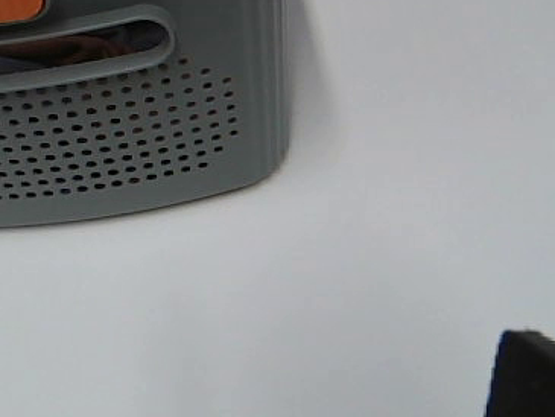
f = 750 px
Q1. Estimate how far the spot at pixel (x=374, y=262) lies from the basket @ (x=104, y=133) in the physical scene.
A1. The distance is about 0.167 m.

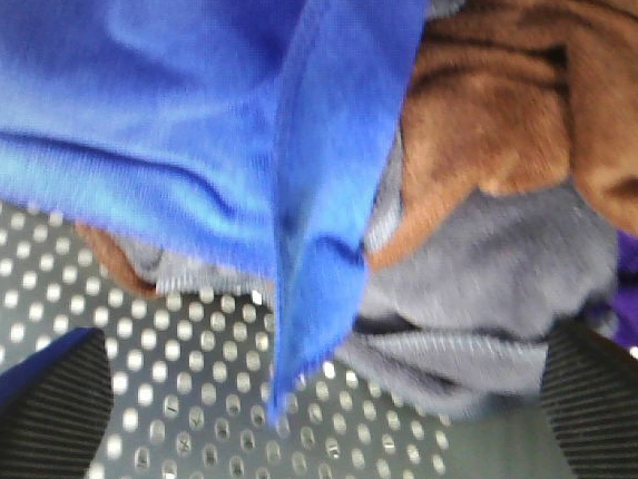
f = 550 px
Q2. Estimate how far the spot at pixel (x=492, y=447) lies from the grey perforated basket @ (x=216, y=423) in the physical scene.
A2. The distance is about 0.110 m.

